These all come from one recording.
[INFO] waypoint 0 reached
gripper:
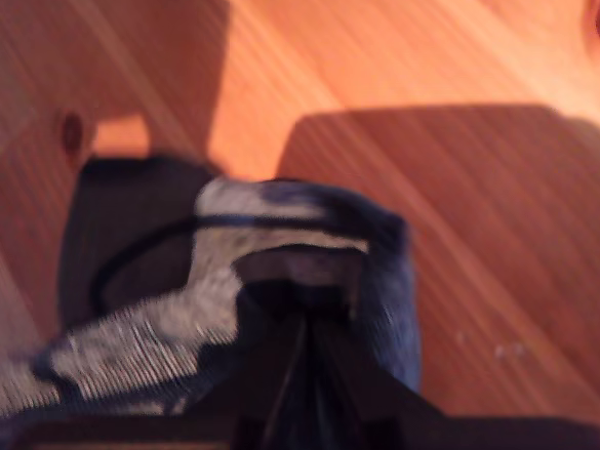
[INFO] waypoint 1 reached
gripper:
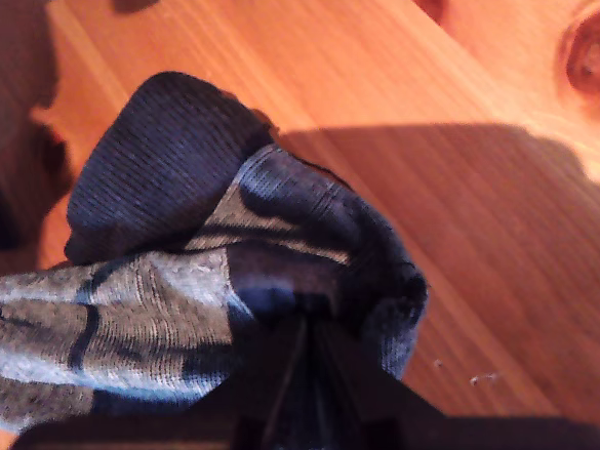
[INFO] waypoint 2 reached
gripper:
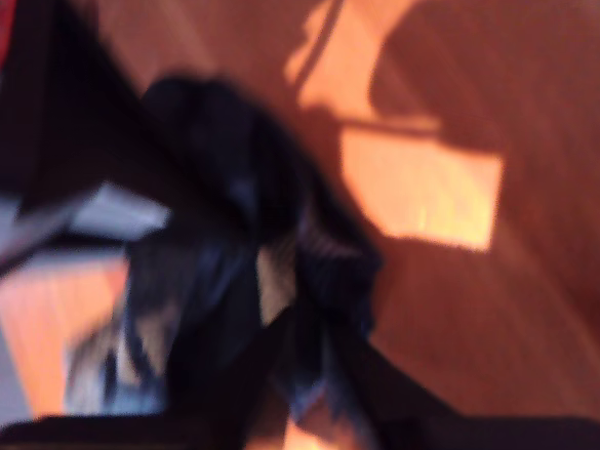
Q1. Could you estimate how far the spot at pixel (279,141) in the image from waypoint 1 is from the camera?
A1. I'd estimate 6.3 inches.

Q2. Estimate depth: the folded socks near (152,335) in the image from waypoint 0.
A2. I'd say 5.5 inches.

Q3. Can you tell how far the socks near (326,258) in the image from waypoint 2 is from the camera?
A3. Roughly 5.2 inches from the viewpoint.

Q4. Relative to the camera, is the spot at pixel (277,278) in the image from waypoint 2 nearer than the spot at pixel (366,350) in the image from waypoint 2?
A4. Nope

